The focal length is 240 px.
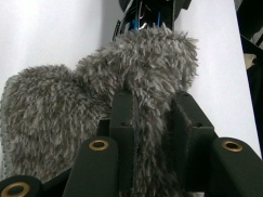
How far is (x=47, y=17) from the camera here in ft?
0.67

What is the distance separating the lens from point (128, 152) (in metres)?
0.07

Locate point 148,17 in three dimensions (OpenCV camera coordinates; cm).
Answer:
(1.1, -5.3, 15.3)

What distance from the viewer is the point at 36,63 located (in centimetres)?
18.9

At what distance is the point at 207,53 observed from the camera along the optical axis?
0.701 ft

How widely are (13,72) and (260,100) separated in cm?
28.0

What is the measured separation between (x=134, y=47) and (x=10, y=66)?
0.427ft

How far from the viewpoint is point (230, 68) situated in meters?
0.21

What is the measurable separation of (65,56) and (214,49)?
13.4 centimetres

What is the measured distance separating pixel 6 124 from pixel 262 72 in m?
0.33

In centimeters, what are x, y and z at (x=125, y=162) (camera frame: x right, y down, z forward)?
(-0.2, 2.0, 7.5)

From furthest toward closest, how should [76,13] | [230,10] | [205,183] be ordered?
[230,10] → [76,13] → [205,183]

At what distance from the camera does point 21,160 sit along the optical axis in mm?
95

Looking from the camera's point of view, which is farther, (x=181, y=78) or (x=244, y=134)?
(x=244, y=134)

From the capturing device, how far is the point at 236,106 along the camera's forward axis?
0.20m

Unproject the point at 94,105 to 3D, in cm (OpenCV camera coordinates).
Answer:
(-1.5, 0.3, 9.8)

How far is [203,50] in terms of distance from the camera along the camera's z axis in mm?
214

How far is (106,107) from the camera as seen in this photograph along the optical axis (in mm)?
97

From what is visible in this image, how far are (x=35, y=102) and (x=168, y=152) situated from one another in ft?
0.20

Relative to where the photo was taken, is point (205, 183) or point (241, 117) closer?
point (205, 183)

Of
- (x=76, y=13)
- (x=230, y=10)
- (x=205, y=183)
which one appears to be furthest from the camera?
(x=230, y=10)

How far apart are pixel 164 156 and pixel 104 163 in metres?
0.03

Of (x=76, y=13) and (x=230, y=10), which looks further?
(x=230, y=10)
